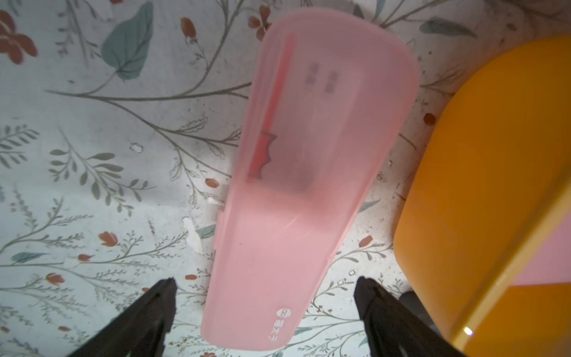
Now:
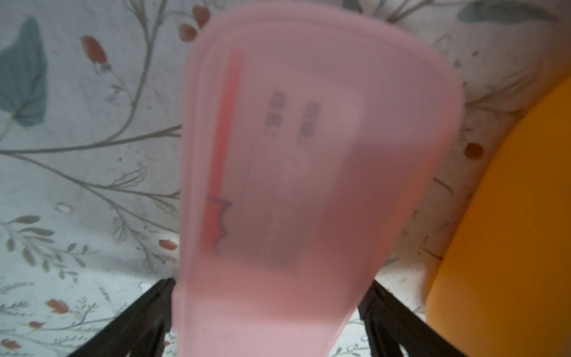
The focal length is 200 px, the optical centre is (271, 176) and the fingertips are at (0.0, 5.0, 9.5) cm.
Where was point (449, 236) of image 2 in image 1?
[411, 181]
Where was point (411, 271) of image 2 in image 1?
[387, 211]
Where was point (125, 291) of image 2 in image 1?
[170, 224]
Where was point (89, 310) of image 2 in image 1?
[134, 243]
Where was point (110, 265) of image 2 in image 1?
[162, 200]
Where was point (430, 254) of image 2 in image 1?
[400, 197]
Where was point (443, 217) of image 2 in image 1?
[410, 168]
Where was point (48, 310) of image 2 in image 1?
[99, 242]
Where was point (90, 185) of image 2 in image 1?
[162, 129]
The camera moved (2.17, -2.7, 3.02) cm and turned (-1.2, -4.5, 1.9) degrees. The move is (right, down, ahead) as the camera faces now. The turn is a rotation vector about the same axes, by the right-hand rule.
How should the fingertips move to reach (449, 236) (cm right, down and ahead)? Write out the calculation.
Match in image 1: (411, 181)
Lens distortion: small
Corrected for the turn = (411, 181) rotated by (1.2, 4.5, -1.9) degrees = (436, 172)
Disparity in y = 172 − 236 = -64 px
Pixels from centre = 172 − 176 = -4 px
Depth = (focal length × move down − pixels from centre × move ahead) / disparity = (200 × (-2.7) − (-4) × 3.02) / (-64) = (-540 − (-12.08)) / (-64) = -527.92 / (-64) = 8.2 cm
Right of the camera ≈ 7.4 cm
Down from the camera ≈ 2.3 cm
From the fingertips = (right, down, depth) − fingertips = (7.4, 2.3, 8.2) − (0.0, 5.0, 9.5) = (7.4, -2.7, -1.3) cm
Between the fingers? no
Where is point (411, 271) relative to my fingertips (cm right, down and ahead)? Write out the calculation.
Match in image 1: (387, 211)
Lens distortion: small
Corrected for the turn = (387, 211) rotated by (1.2, 4.5, -1.9) degrees = (410, 204)
Disparity in y = 204 − 271 = -67 px
Pixels from centre = 204 − 176 = 28 px
Depth = (focal length × move down − pixels from centre × move ahead) / disparity = (200 × (-2.7) − 28 × 3.02) / (-67) = (-540 − 84.56) / (-67) = -624.56 / (-67) = 9.3 cm
Right of the camera ≈ 6.6 cm
Down from the camera ≈ 4.1 cm
From the fingertips = (right, down, depth) − fingertips = (6.6, 4.1, 9.3) − (0.0, 5.0, 9.5) = (6.6, -0.9, -0.2) cm
Between the fingers? no
